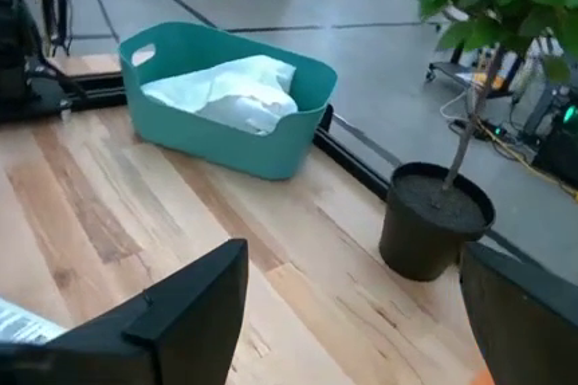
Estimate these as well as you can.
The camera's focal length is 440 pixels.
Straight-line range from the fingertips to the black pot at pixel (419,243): 0.374 m.
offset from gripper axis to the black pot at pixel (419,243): Right by 0.101 m, then down by 0.166 m.
